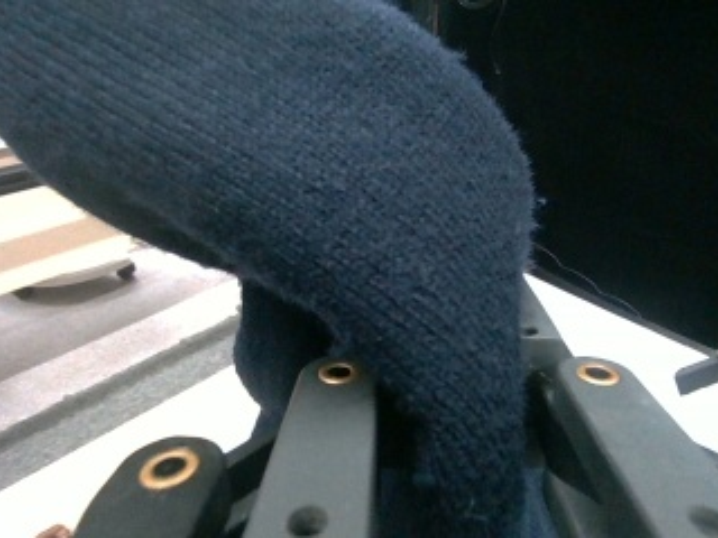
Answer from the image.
How far from the camera would you say the white tabletop at (609, 337) is, in meters? Digits only. 0.59
Which one is closer to the lens, the dark navy knitted garment at (286, 191) or point (16, 207), in this image? dark navy knitted garment at (286, 191)
Which is nearer to us in this shot, point (674, 355) or point (164, 276)? point (674, 355)
Which is the far one, point (19, 388) or point (680, 384)? point (19, 388)
What's the as-the-crow-flies distance from the white tabletop at (609, 337) to the dark navy knitted garment at (286, 191), in meters? Digits only. 0.62
Give an estimate of the distance between point (16, 207) and point (19, 388). Report lengths in meters. Digits only. 0.56
